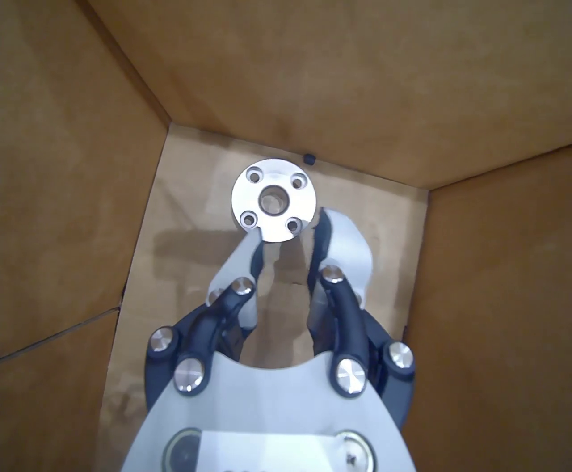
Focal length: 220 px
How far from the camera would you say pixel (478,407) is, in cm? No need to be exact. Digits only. 11
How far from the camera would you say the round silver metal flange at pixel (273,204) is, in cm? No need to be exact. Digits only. 16
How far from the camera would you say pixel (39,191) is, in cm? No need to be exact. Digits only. 8
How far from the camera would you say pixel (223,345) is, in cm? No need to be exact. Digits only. 7
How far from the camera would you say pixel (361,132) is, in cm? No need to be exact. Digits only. 12
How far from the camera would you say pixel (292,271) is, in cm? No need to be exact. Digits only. 16
